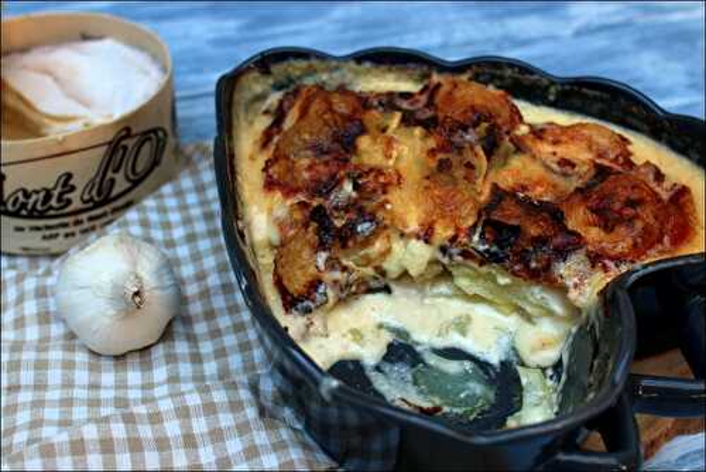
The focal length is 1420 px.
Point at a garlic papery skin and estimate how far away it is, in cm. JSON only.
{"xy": [117, 294], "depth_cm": 63.2}
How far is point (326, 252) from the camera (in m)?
0.609
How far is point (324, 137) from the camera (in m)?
0.642
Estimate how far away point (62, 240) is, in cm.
70.6
